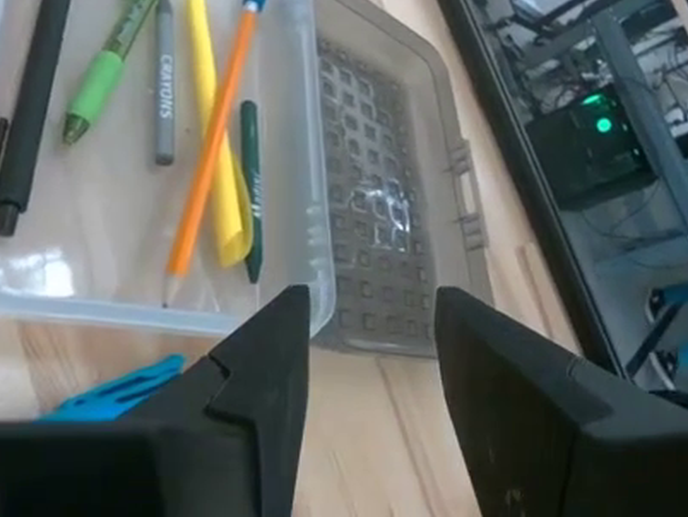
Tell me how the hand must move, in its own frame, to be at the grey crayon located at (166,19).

80 mm to the left, 49 mm up, 168 mm forward.

